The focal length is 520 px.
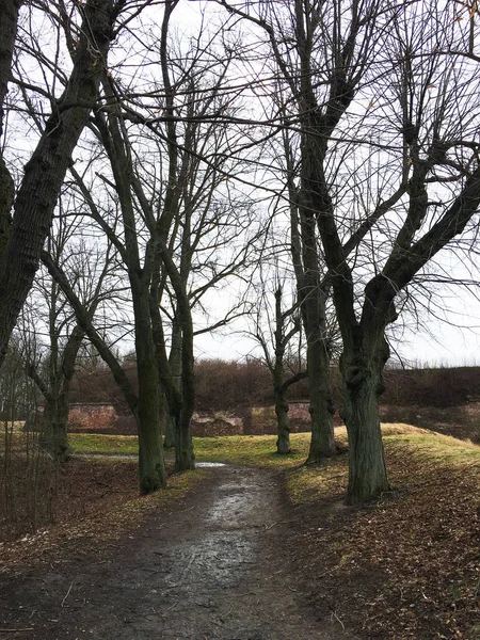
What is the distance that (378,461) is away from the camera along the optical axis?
7223 millimetres

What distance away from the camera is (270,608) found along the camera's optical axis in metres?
4.50

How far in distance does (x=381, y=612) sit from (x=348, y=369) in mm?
3779

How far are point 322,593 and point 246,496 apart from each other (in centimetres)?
604

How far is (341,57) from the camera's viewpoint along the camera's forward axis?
5785mm

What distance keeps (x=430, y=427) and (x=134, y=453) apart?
625 inches

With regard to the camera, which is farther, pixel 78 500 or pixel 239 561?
pixel 78 500

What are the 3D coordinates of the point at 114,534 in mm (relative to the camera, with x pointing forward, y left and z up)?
(7020, 1690, -2899)

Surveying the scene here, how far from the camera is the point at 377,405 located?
733cm

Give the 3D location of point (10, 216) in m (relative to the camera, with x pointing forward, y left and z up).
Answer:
(4.31, 1.90, 0.86)

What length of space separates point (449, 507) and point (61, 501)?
10.2m

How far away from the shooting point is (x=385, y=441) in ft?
42.6

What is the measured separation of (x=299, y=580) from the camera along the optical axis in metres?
5.07

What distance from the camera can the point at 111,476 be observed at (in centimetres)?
1658

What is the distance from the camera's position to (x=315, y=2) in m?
5.82

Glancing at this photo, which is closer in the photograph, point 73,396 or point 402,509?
point 402,509

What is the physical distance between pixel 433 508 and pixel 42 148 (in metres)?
5.48

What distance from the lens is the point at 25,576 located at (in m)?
5.19

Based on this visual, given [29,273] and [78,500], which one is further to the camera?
[78,500]

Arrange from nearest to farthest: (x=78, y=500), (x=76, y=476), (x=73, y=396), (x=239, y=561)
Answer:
(x=239, y=561), (x=78, y=500), (x=76, y=476), (x=73, y=396)

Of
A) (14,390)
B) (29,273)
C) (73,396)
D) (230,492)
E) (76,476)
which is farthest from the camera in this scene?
(73,396)

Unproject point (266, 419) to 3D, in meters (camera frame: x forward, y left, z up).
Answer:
(31.31, -1.57, -6.00)

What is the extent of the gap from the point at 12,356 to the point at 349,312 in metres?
7.27
